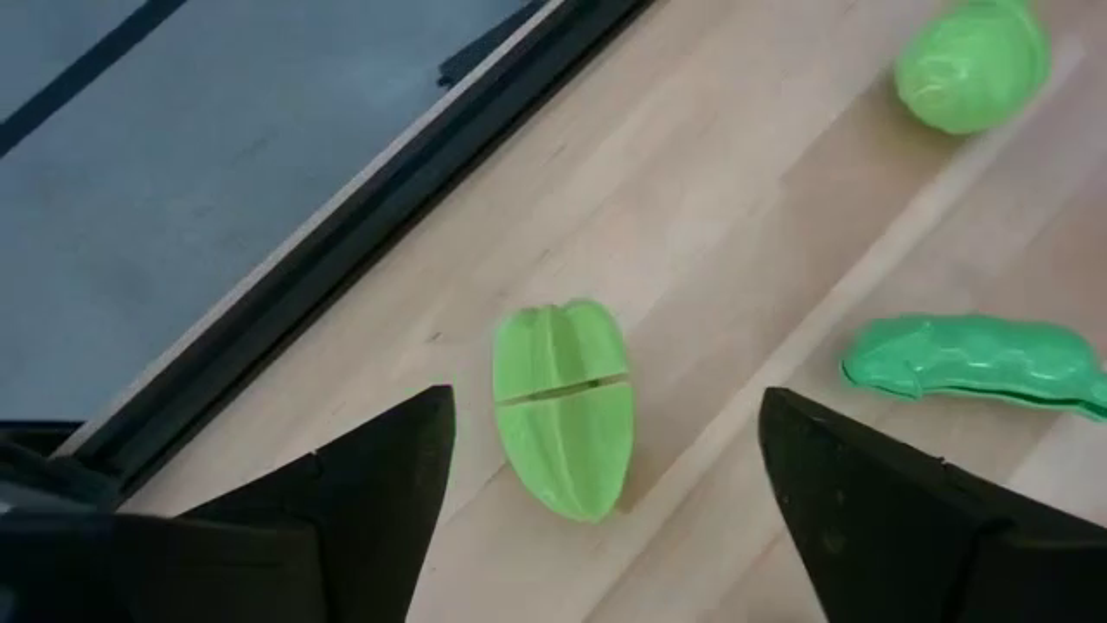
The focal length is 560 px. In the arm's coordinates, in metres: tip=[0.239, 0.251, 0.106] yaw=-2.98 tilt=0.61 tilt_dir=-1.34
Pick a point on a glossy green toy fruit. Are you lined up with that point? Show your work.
Glossy green toy fruit: at (559, 360)
Going straight down, the gripper lands at: (601, 437)
Gap right in the picture ≈ -0.014 m
Gap up in the picture ≈ 0.025 m
Picture right, in the arm's axes = (cos(yaw), sin(yaw)) = (cos(-2.98), sin(-2.98)) = (-0.987, -0.161)
Picture up, in the arm's axes = (-sin(yaw), cos(yaw)) = (0.161, -0.987)
Move = gap right · picture right + gap up · picture up = -0.014 · (-0.987, -0.161) + 0.025 · (0.161, -0.987) = (0.018, -0.022) m
Target = tip + move = (0.239, 0.251) + (0.018, -0.022) = (0.257, 0.229) m
Length of the move = √(0.018² + (-0.022)²) = 0.028 m
Lined up (within 0.02 m)? 0.028 ≥ 0.02, so no
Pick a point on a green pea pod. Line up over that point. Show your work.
Green pea pod: at (971, 355)
Going straight down, the gripper lands at: (601, 437)
Gap right in the picture ≈ 0.129 m
Gap up in the picture ≈ 0.028 m
Picture right, in the arm's axes = (cos(yaw), sin(yaw)) = (cos(-2.98), sin(-2.98)) = (-0.987, -0.161)
Picture up, in the arm's axes = (-sin(yaw), cos(yaw)) = (0.161, -0.987)
Move = gap right · picture right + gap up · picture up = 0.129 · (-0.987, -0.161) + 0.028 · (0.161, -0.987) = (-0.123, -0.048) m
Target = tip + move = (0.239, 0.251) + (-0.123, -0.048) = (0.116, 0.203) m
Length of the move = √((-0.123)² + (-0.048)²) = 0.132 m
Lined up to begin with (within 0.02 m)? 0.132 ≥ 0.02, so no
